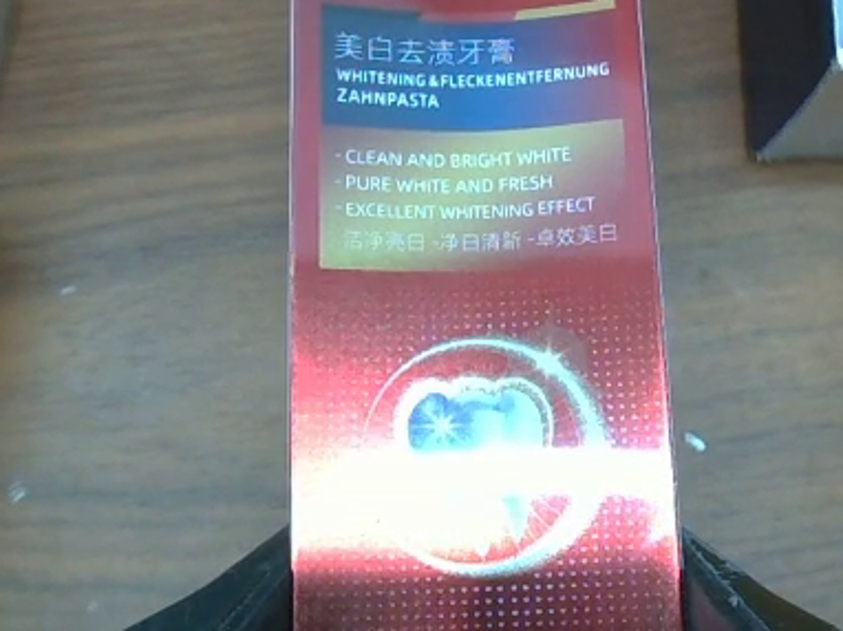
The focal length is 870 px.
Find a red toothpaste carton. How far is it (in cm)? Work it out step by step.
Location: (486, 543)
Opposite edges: (291, 355), (662, 349)
Apparent span = √((662 − 291)² + (355 − 349)²) = 371 px
Physical span ≈ 5.4 cm
Depth = focal length × physical span ÷ apparent span = 870 × 5.4 ÷ 371 = 12.7 cm
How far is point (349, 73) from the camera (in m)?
0.134
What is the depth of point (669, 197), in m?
0.200
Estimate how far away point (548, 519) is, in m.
0.124
